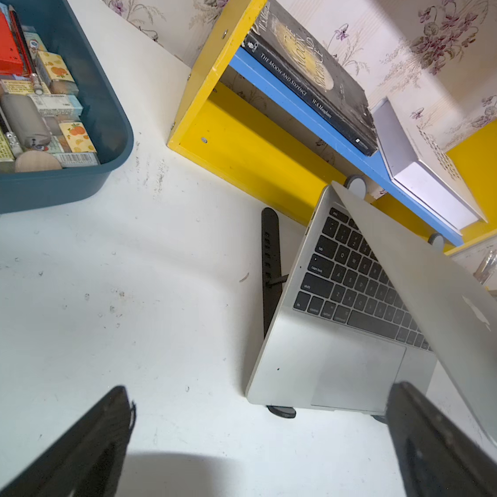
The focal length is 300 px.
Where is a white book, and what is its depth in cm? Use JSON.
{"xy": [419, 166], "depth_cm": 41.5}
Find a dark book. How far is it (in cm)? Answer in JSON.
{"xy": [288, 51], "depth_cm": 34.9}
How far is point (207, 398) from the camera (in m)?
0.267
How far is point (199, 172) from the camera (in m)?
0.398
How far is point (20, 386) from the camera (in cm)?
19.6
